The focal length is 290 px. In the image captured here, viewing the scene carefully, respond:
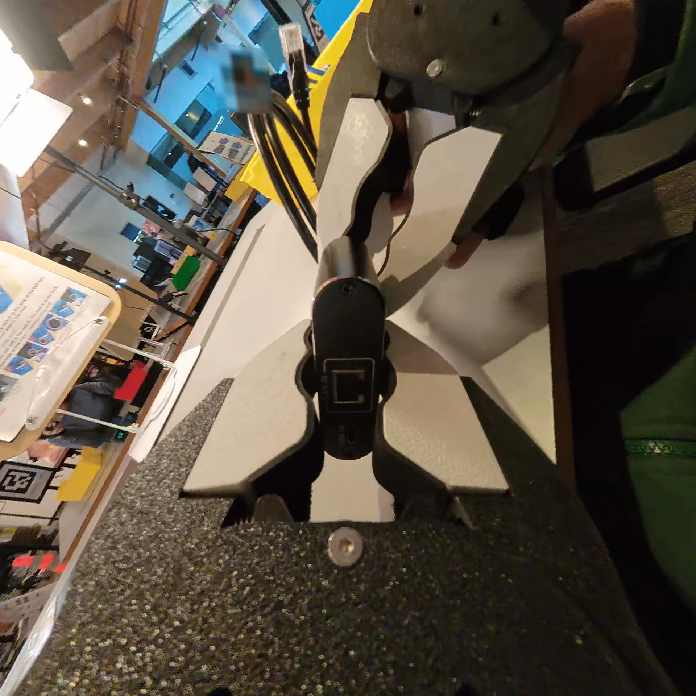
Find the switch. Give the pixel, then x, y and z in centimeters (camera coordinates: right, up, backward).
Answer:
(348, 376), at (0.0, -0.9, -9.6)

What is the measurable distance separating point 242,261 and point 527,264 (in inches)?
25.99

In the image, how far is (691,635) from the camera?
0.152 m

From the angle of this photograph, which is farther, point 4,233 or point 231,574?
point 4,233

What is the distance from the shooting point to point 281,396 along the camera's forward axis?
0.281ft

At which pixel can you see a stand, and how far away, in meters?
[49,339], 0.518 meters

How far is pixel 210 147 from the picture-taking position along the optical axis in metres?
2.613

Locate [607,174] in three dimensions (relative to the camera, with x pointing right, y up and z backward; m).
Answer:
(0.225, 0.150, -0.253)

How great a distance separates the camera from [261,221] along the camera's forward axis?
2.467 feet

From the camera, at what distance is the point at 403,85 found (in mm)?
119

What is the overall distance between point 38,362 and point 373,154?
67.7cm

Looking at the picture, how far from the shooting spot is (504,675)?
3.7cm

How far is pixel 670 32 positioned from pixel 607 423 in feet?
0.637

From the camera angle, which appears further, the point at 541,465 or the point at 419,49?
the point at 419,49

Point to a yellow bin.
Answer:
(292, 153)

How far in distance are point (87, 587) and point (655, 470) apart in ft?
0.721

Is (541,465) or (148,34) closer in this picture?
(541,465)

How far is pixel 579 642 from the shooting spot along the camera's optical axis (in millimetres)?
40

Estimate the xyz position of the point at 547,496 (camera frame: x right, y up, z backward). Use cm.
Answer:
(4.2, -3.1, -6.1)

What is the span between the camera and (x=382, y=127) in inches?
4.81
